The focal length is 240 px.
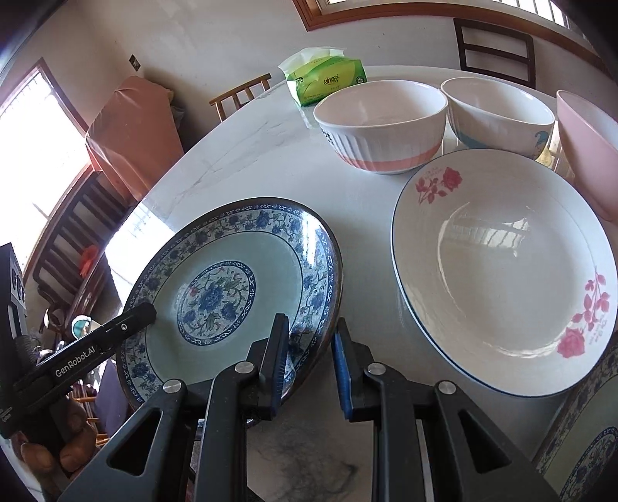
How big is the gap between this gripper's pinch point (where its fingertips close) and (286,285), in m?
0.04

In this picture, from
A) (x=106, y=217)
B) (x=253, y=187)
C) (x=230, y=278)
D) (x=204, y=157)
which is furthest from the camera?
(x=106, y=217)

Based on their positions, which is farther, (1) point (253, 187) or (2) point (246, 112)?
(2) point (246, 112)

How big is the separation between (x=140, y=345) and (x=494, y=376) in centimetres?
23.5

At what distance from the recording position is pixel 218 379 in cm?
7.0

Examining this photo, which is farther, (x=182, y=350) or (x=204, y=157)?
(x=204, y=157)

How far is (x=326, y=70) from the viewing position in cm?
29.7

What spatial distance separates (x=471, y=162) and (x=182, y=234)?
0.26 m

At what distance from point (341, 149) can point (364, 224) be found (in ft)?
0.20

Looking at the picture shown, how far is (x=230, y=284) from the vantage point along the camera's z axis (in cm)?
17.4

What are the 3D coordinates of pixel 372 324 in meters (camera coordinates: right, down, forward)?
(0.036, 0.035, 0.127)

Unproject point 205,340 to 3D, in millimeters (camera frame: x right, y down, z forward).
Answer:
(-73, 57, 154)

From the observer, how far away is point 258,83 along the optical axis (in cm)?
107.0

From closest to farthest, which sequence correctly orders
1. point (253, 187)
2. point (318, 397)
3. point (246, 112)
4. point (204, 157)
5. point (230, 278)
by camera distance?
point (318, 397)
point (230, 278)
point (253, 187)
point (204, 157)
point (246, 112)

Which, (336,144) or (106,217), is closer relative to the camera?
(336,144)

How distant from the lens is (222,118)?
1.14 metres

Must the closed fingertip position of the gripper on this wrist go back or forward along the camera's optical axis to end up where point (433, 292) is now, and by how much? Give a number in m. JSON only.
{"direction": "back", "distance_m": 0.019}

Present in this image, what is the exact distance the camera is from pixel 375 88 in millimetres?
181

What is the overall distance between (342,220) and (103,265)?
7.510ft

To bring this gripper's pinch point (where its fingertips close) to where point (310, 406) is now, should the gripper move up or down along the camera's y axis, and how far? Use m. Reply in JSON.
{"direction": "down", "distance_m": 0.041}

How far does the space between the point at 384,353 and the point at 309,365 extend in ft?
0.14

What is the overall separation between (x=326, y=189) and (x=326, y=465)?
0.20 metres

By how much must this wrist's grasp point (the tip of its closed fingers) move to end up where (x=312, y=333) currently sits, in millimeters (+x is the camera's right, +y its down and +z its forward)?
(2, -1, -14)

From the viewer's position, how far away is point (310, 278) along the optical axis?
14.1cm

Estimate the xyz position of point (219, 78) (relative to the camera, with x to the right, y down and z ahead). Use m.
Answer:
(-0.595, -1.250, 1.182)

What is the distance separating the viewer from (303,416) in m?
0.11

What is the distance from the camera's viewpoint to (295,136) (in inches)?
11.15
